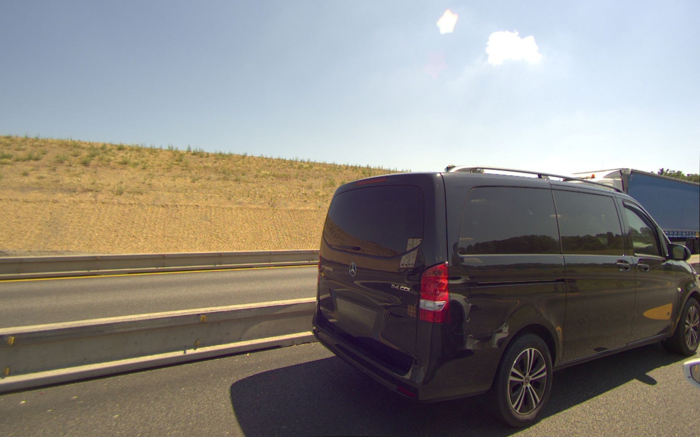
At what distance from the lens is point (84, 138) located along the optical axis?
44101mm

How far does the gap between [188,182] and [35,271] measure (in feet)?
121

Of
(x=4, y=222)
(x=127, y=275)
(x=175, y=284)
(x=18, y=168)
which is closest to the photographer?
(x=175, y=284)

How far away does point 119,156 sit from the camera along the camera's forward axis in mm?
43004

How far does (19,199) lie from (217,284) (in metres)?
32.0

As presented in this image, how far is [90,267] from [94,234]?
23209 millimetres

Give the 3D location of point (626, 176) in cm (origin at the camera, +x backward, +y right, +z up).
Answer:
(-1674, 1279, 202)

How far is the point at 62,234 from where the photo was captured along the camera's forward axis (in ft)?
88.6

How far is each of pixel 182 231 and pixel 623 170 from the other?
31352 mm

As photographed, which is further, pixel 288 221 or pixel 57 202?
pixel 57 202

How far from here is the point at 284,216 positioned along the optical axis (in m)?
1.83

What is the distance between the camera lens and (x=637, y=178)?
17.3 metres

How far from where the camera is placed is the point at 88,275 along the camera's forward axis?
8.61 metres

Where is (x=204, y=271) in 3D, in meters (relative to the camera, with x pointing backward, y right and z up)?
(-9.70, -4.01, -1.30)

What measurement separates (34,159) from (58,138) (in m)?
5.74

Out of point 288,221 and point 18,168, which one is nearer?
point 288,221

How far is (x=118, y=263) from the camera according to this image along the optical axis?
945cm

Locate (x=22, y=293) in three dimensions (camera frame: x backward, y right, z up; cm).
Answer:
(-651, -599, -127)

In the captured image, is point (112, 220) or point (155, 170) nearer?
point (112, 220)

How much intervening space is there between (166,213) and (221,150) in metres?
20.3

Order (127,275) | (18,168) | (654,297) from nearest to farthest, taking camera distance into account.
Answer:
(654,297) → (127,275) → (18,168)

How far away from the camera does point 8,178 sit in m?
34.0

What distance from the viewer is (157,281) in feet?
26.6
